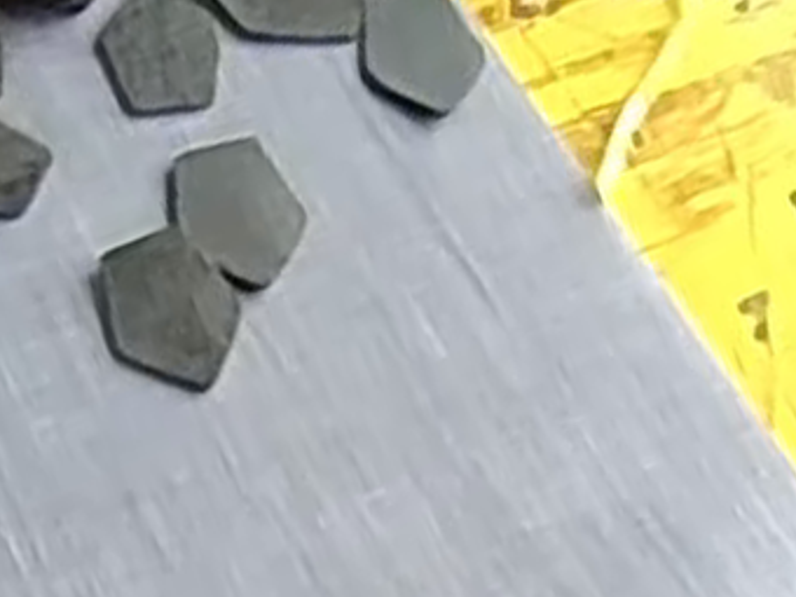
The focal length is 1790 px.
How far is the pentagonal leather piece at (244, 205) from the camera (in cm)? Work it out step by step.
Edges: (180, 155), (287, 267)
Actual span ~ 4.8 cm
Apparent span = sqrt((287 - 180)**2 + (267 - 155)**2) = 155 px
Depth = focal length * actual span / apparent span = 1790 * 4.8 / 155 = 55.4 cm
